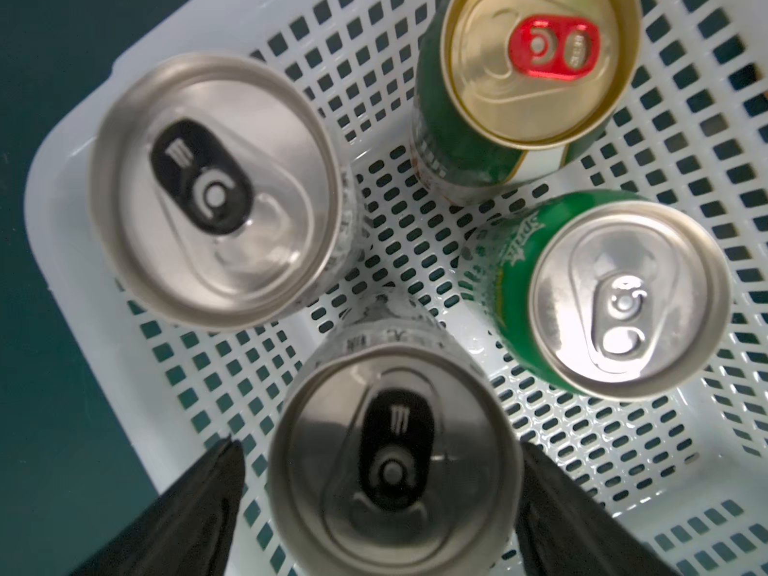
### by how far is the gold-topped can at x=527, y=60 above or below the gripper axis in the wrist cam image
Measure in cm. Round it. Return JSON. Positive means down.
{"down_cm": -10}

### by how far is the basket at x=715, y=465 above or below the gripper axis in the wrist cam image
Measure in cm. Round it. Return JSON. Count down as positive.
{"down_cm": 10}

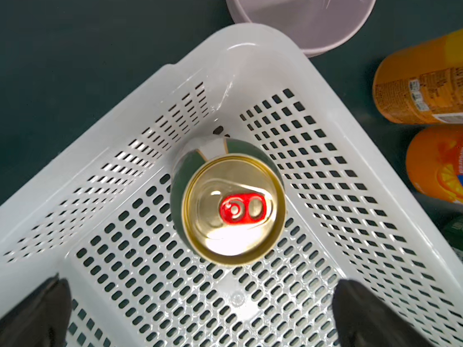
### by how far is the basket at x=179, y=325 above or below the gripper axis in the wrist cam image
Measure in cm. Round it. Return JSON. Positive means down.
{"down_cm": 17}

